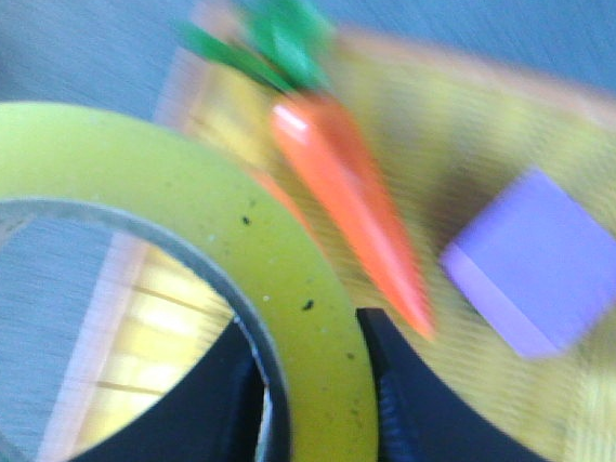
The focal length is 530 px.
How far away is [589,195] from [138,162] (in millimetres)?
303

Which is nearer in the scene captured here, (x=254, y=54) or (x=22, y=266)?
(x=254, y=54)

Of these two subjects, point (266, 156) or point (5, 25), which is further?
point (5, 25)

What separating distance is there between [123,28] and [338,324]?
0.355 meters

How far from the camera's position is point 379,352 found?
0.091m

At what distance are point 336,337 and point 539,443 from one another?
0.889 feet

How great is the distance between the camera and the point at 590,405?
0.310m

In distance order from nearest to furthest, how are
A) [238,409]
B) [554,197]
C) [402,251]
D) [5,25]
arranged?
[238,409] → [554,197] → [402,251] → [5,25]

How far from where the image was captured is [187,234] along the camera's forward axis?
0.284 ft

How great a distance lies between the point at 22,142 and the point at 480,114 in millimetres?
268

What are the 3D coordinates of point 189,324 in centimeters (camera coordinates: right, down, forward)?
(-6.4, 5.1, 29.3)

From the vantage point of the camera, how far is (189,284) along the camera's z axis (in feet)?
0.941

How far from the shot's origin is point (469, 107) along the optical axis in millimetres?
301

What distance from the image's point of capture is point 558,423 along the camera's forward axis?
0.309m

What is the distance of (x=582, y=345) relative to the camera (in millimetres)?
317

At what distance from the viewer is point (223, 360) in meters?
0.091

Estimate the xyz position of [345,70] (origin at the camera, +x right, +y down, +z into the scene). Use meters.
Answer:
(0.021, -0.089, 0.294)

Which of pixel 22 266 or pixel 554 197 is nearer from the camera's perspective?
pixel 554 197

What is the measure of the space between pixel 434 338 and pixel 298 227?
0.248 metres

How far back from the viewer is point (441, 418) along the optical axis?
72 millimetres

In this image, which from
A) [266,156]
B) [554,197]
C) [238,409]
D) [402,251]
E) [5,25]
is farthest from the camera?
[5,25]

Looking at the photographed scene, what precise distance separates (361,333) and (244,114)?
0.226 m

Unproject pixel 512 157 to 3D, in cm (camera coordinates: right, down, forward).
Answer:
(12.2, -4.4, 31.7)
